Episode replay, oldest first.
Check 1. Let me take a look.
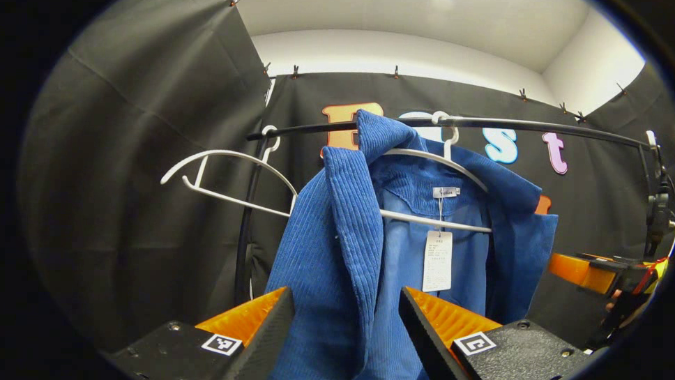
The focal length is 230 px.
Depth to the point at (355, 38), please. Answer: 1671 mm.
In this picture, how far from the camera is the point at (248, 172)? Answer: 867 mm.
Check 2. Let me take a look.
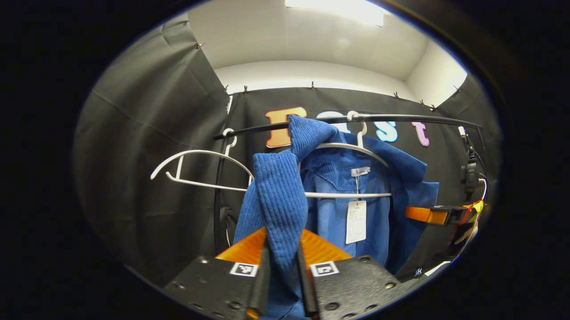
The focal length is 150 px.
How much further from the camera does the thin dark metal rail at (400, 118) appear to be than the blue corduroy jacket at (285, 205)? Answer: 114 mm.
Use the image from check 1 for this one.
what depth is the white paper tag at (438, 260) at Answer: 273 mm.
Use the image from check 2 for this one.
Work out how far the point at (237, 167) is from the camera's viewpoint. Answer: 852 mm.
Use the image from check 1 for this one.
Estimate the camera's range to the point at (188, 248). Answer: 567 mm.
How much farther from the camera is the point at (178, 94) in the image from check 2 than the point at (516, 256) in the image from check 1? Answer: 191 mm.
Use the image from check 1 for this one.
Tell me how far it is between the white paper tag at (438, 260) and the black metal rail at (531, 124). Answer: 286 mm.
